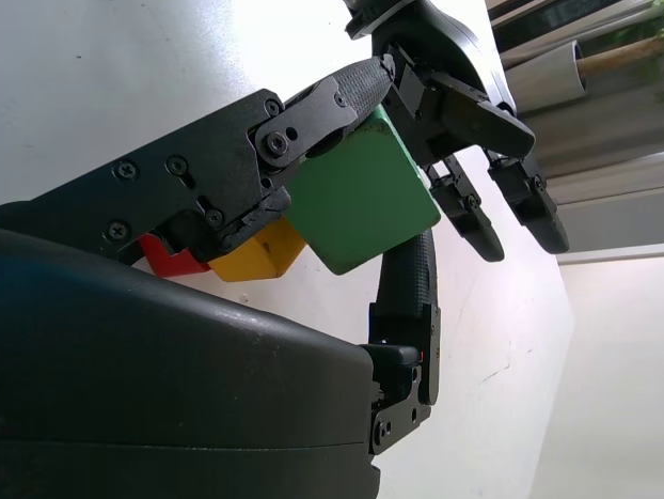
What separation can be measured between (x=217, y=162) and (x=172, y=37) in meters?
0.22

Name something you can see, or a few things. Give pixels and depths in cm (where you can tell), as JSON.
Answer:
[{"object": "green block", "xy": [361, 193]}, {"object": "yellow block", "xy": [255, 259], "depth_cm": 18.1}]

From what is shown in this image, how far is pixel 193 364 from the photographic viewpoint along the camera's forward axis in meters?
0.06

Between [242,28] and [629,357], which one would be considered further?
[629,357]

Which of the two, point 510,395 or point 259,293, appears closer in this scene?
point 259,293

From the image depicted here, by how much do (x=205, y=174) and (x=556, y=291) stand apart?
2.611ft

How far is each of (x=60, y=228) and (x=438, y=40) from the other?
0.23 meters

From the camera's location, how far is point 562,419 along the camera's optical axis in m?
0.68

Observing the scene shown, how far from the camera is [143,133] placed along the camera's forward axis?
9.48 inches

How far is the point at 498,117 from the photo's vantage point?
0.23 m

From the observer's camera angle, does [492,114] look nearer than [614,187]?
Yes

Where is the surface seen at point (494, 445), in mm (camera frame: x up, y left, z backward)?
(-242, -201, -514)

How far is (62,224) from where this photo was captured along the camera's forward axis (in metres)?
0.07

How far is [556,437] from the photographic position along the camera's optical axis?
0.66 meters

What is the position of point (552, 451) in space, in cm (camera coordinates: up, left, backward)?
(-31.4, -34.4, -64.4)

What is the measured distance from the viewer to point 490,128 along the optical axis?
0.23m

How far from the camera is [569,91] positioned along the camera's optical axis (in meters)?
1.07

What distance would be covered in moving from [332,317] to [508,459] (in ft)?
1.23
